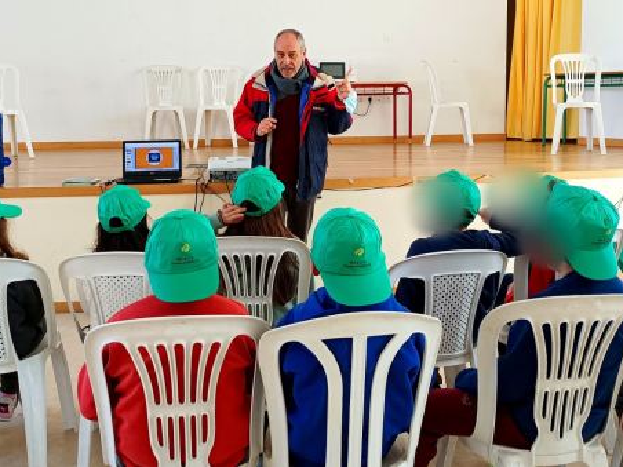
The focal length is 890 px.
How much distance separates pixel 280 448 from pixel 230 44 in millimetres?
7589

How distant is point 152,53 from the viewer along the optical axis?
348 inches

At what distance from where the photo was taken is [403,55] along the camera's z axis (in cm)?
937

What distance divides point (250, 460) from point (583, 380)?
75cm

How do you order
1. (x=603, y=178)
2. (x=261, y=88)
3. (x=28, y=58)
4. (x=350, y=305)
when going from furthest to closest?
(x=28, y=58), (x=603, y=178), (x=261, y=88), (x=350, y=305)

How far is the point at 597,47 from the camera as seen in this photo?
28.9ft

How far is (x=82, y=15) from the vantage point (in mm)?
8657

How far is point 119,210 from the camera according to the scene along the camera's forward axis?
276cm

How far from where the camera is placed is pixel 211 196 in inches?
186

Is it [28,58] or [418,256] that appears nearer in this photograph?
[418,256]

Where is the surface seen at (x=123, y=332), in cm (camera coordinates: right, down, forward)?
(-37, 19, 170)

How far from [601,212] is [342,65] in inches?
282

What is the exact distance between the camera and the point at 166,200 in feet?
15.5

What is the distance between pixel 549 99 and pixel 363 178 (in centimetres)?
475

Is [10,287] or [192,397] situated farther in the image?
[10,287]

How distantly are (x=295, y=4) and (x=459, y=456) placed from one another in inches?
280

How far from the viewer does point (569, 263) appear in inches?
80.9

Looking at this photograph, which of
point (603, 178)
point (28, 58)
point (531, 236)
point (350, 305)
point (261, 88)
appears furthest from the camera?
point (28, 58)

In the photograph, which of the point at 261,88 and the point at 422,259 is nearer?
the point at 422,259

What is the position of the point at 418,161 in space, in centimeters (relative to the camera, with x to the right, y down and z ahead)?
(80, -54, 674)

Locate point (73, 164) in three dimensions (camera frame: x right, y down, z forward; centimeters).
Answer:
(-182, -53, 670)

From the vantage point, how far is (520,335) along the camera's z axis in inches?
77.7

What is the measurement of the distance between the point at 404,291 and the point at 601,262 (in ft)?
2.22
